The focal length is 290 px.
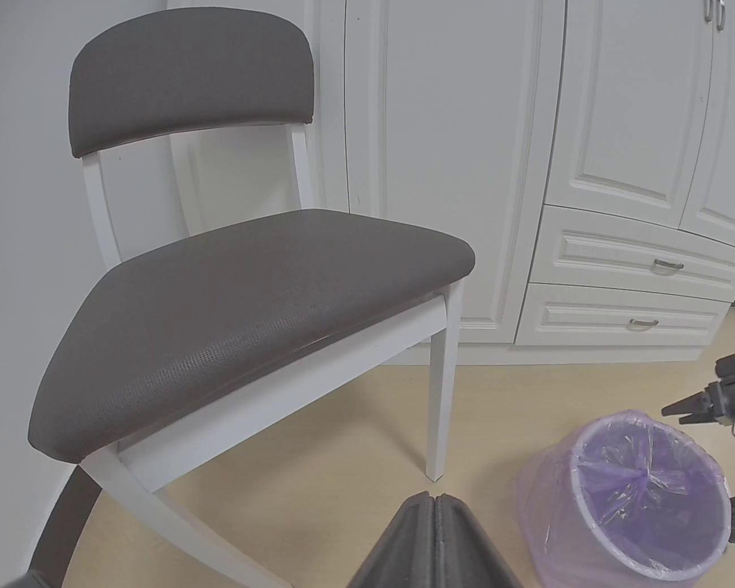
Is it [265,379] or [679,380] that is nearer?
[265,379]

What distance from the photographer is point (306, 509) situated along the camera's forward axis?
0.441 metres

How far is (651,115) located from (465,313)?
0.637 metres

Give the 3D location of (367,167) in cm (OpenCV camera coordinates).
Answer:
(-0.6, -24.7, 56.8)

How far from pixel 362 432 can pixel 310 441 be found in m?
0.115

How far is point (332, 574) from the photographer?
0.331 metres

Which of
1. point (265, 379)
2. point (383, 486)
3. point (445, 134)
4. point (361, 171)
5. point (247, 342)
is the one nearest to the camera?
point (247, 342)

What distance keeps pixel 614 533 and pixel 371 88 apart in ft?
2.640

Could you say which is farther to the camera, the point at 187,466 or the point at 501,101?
the point at 501,101

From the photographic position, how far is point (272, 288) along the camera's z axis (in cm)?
21.6

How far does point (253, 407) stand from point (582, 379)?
82.6 cm

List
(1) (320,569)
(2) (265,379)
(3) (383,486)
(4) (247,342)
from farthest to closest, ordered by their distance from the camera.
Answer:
(3) (383,486)
(1) (320,569)
(2) (265,379)
(4) (247,342)

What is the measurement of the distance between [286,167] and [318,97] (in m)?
0.147

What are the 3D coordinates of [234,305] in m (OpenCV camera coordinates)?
(-0.090, 0.006, 0.196)

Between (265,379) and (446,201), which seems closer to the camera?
(265,379)

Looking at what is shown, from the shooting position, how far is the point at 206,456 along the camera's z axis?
178mm

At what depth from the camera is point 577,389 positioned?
61.7 centimetres

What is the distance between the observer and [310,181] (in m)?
0.592

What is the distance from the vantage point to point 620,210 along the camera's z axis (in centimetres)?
49.8

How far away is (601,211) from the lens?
1.677 feet

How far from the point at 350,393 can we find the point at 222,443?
0.552 meters

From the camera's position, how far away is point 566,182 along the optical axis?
506 mm

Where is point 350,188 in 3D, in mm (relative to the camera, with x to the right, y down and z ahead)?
(-38, -212, 591)
